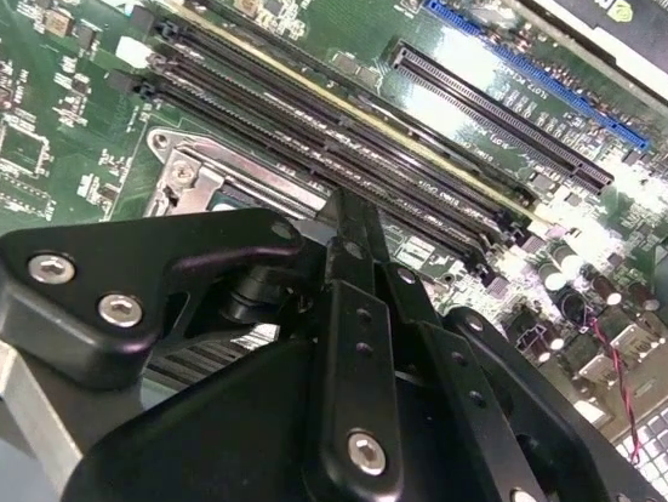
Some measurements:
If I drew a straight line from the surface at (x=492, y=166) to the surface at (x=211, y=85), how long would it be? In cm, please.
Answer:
10.6
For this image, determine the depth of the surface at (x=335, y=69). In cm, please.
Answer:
16.3
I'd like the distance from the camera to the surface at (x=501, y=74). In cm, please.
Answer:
16.5
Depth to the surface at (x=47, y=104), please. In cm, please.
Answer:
16.8
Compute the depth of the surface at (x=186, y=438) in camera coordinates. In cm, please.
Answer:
6.1
